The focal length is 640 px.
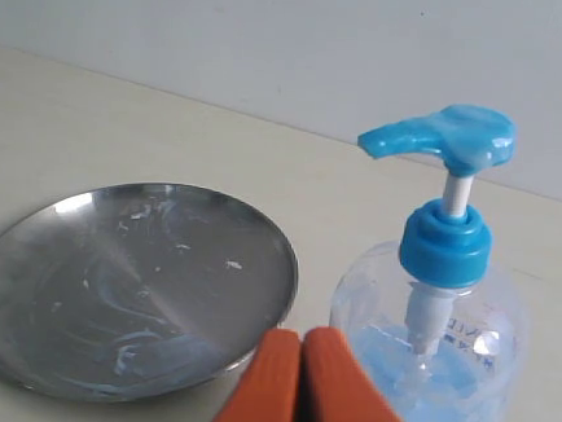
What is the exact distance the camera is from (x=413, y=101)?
68.8 cm

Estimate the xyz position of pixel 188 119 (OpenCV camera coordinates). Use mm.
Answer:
(-113, -112, 784)

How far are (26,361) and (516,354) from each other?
346 mm

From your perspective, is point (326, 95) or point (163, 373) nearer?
point (163, 373)

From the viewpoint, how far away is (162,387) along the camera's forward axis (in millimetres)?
446

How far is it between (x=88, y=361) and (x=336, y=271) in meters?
0.219

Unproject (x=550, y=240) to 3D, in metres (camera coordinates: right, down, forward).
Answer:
(0.261, 0.028, 0.616)

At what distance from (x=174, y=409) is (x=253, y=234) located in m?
0.195

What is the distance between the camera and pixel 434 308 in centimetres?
25.9

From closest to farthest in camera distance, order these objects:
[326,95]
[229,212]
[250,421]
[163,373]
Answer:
[250,421] < [163,373] < [229,212] < [326,95]

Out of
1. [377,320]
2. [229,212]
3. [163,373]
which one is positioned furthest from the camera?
[229,212]

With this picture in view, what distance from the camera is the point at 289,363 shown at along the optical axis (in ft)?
0.332

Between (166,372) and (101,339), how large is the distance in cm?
6.2

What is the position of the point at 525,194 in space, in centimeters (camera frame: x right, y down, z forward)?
(26.1, -1.7, 68.0)

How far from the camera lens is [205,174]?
2.252 feet

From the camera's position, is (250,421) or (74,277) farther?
(74,277)

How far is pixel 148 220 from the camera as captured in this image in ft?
1.999

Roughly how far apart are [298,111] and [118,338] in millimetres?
378

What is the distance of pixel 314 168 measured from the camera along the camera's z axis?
27.80 inches

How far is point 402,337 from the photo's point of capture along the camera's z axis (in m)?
0.266

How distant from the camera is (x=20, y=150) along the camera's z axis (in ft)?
2.319

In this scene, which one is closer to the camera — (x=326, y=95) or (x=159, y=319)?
(x=159, y=319)

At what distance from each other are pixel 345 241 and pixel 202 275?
0.459 feet
